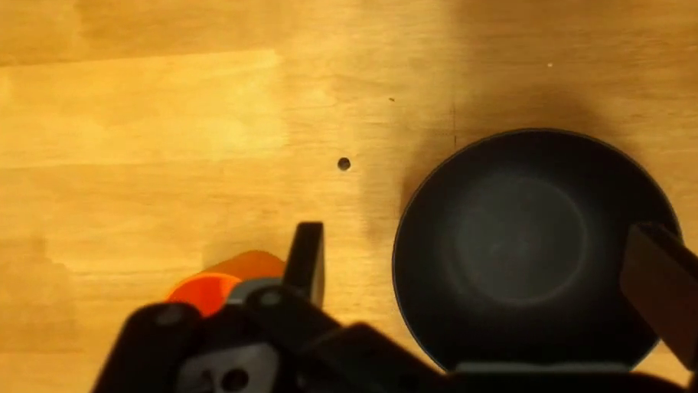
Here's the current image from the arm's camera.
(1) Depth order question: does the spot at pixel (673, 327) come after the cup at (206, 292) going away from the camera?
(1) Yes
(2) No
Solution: (2) No
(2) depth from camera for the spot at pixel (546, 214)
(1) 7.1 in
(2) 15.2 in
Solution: (2) 15.2 in
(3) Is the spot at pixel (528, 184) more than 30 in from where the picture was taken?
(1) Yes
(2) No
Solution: (2) No
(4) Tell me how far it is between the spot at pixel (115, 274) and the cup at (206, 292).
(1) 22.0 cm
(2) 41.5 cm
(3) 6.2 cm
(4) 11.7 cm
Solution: (4) 11.7 cm
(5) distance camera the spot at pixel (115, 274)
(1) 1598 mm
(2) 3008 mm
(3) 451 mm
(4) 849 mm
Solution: (3) 451 mm
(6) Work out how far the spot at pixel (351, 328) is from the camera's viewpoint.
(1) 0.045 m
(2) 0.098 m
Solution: (2) 0.098 m
